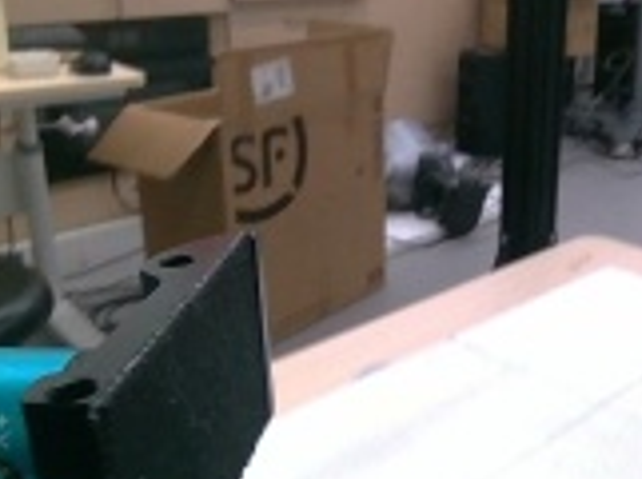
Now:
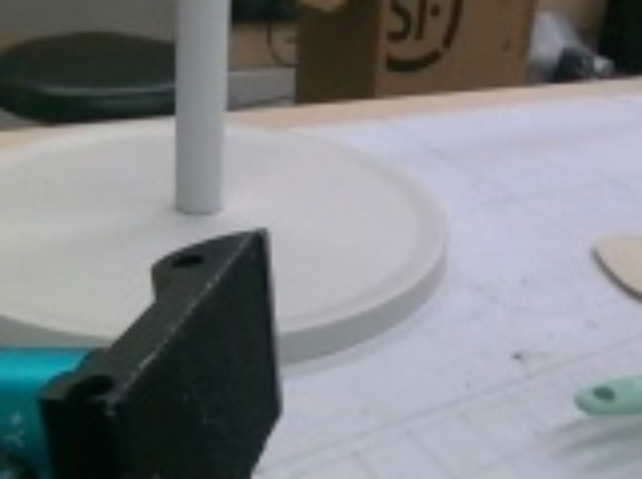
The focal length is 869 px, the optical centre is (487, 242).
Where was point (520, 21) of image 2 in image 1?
[369, 145]
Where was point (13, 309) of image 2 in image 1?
out of view
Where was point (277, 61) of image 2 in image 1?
[124, 209]
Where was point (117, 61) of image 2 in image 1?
out of view
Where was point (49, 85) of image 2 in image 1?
out of view
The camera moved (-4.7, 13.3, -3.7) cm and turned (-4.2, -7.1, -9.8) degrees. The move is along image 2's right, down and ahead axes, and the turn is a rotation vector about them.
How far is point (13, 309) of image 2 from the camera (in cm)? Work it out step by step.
In image 1: out of view, so can't triangulate
Depth ≈ 27.5 cm
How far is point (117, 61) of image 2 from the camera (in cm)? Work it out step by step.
In image 1: out of view, so can't triangulate
Depth ≈ 124.6 cm
